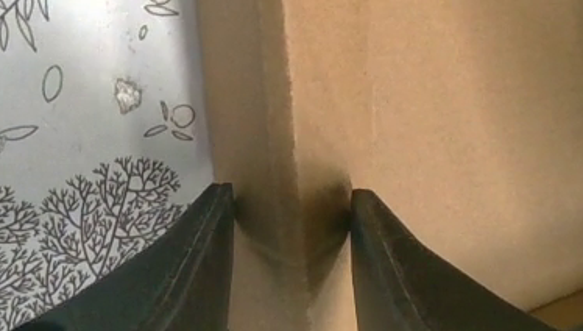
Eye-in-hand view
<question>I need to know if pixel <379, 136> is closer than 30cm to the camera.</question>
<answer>Yes.</answer>
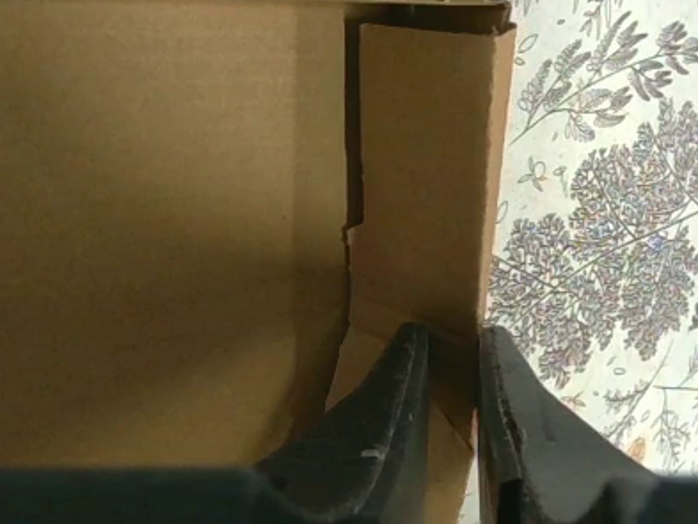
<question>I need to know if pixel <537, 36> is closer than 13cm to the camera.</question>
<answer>No.</answer>
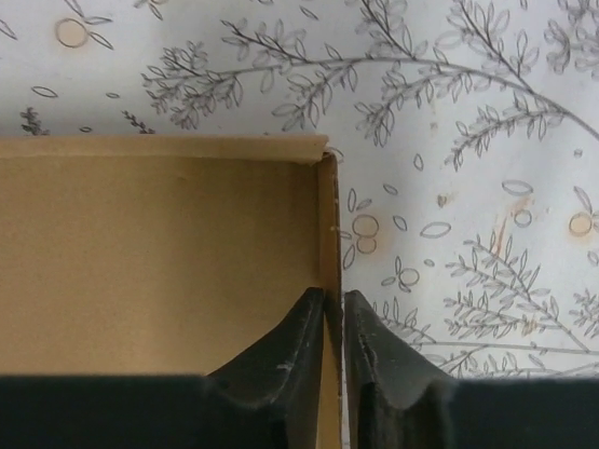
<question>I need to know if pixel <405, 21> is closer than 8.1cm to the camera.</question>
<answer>No.</answer>
